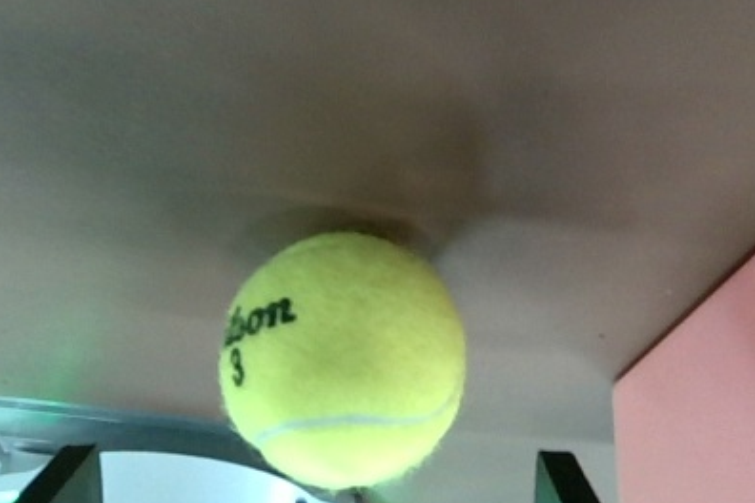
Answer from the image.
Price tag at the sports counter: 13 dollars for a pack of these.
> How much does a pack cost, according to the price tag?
A pack costs 13 dollars.
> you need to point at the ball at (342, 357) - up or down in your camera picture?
up
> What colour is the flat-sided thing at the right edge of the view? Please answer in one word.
Pink
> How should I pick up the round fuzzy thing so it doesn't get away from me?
Grip both sides so it can't roll
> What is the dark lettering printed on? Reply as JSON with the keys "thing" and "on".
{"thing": "dark lettering", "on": "tennis ball"}
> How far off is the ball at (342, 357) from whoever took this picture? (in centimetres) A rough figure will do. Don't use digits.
seventeen centimetres
